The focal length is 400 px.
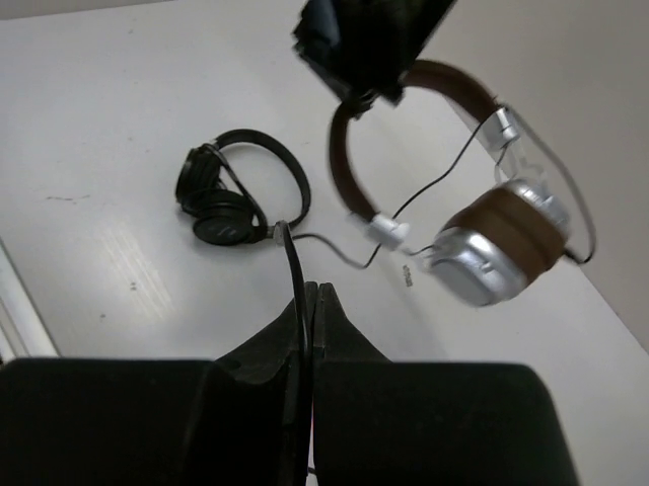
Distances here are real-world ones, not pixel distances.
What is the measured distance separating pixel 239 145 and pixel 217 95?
3.41 inches

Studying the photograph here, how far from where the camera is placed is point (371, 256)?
53.7 centimetres

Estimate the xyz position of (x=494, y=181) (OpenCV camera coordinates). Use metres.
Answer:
(0.279, -0.101, 0.689)

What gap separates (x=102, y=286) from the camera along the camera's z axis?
408mm

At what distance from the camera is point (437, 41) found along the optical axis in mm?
700

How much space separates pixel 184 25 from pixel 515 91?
0.523 meters

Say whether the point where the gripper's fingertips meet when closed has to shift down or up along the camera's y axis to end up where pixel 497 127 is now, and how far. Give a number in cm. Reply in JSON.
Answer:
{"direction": "up", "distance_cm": 10.7}

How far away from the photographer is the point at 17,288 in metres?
0.382

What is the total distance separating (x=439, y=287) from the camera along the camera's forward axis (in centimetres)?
55.6

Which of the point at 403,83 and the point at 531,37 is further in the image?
the point at 531,37

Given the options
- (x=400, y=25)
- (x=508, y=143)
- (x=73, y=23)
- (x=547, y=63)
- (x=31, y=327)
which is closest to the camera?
(x=400, y=25)

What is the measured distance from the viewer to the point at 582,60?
54.3 cm

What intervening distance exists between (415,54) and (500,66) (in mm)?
489

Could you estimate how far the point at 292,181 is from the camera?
0.542 meters

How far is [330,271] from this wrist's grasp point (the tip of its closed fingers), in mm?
358

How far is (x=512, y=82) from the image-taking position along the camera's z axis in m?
0.628

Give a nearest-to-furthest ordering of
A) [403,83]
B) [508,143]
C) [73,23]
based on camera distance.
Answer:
[403,83], [508,143], [73,23]

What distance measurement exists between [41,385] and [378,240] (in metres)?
0.267

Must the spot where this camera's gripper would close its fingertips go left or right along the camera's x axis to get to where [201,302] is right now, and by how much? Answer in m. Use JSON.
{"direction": "left", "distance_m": 0.139}

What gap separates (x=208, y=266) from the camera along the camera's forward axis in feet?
1.491

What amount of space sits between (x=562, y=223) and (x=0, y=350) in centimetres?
47.8

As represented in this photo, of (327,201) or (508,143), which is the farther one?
(327,201)

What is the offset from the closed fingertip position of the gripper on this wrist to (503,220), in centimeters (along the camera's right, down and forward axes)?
(11.6, -3.2, 10.8)

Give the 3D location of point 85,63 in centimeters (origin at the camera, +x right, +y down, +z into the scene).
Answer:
(-31.8, -22.7, 50.5)

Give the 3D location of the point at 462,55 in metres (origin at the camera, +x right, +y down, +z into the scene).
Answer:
(0.221, -0.316, 0.674)

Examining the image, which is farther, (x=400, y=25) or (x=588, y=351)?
(x=588, y=351)

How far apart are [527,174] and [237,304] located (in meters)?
0.320
